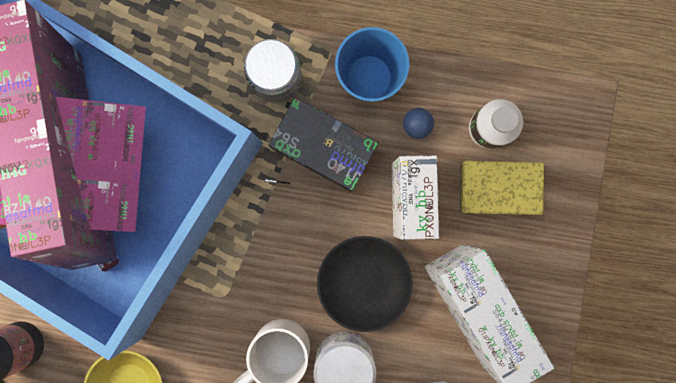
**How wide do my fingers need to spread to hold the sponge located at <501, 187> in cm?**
6.5 centimeters.

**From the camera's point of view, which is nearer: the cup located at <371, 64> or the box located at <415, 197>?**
The box.

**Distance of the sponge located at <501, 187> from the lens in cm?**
119.2 centimeters.

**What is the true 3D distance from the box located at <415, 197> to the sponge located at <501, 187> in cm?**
18.2 centimeters.

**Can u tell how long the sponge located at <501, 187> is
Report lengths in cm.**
10.4 centimeters.

